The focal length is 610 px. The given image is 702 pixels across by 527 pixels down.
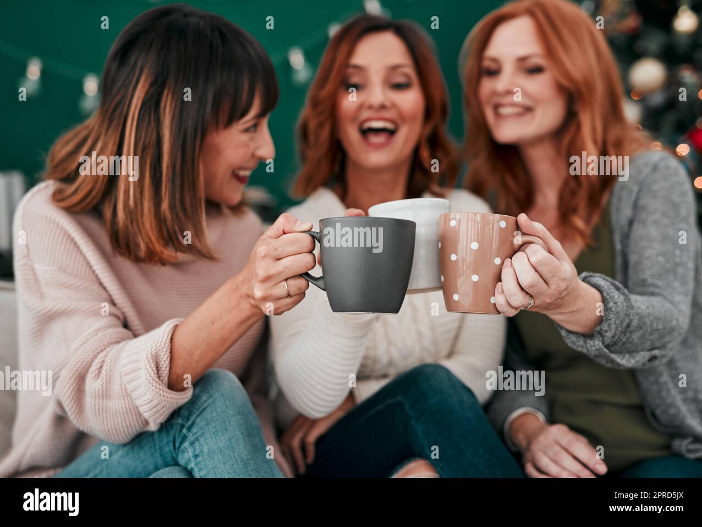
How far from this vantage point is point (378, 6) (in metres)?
1.80

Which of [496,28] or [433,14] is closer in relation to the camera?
[496,28]

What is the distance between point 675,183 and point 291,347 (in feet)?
2.48

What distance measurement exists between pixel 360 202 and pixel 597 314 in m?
0.63

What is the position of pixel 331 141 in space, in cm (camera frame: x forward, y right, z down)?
(133, -4, -26)

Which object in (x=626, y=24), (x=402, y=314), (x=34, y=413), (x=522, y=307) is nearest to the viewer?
(x=522, y=307)

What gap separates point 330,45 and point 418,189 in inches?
14.3

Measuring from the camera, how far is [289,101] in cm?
134

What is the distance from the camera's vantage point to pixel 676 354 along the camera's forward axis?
1.12m

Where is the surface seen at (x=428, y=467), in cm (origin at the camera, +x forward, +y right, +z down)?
(98, 12, 33)

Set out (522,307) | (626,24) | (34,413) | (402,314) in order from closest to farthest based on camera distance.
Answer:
(522,307) → (34,413) → (402,314) → (626,24)

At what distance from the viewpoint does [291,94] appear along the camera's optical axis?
1.39m

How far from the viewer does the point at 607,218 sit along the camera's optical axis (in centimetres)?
119

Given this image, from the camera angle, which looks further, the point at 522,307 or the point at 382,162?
the point at 382,162

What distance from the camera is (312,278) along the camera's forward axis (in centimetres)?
73

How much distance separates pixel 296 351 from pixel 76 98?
115 centimetres

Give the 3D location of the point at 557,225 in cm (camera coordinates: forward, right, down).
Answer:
(122, 41, -8)

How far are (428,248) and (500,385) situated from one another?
571mm

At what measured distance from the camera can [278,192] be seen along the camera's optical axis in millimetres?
1674

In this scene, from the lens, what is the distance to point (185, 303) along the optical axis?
106 centimetres

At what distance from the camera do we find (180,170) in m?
0.98

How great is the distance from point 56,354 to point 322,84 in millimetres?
730

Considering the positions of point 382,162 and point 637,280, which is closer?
point 637,280
